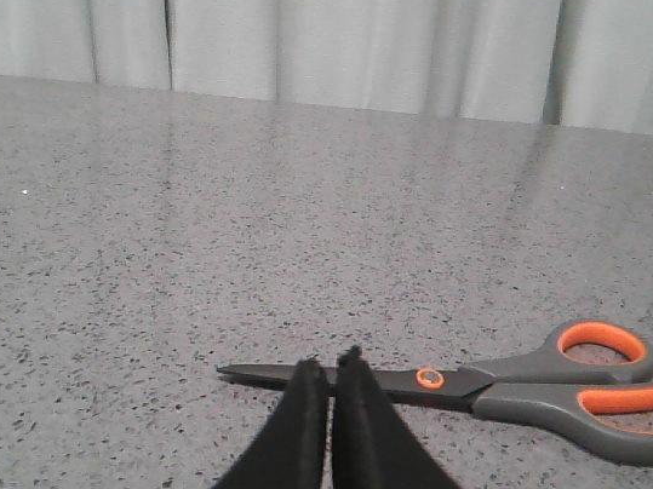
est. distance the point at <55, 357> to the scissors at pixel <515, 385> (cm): 18
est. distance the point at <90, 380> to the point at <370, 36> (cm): 45
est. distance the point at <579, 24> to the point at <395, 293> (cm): 46
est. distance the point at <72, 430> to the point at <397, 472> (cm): 16
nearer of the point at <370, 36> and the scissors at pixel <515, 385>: scissors at pixel <515, 385>
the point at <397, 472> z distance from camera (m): 0.08
